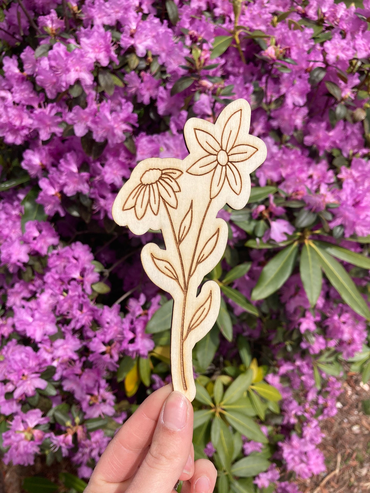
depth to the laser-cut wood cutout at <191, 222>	9.6 inches.
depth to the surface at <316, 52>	13.7 inches.
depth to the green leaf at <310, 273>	13.3 inches.
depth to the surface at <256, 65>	14.6 inches.
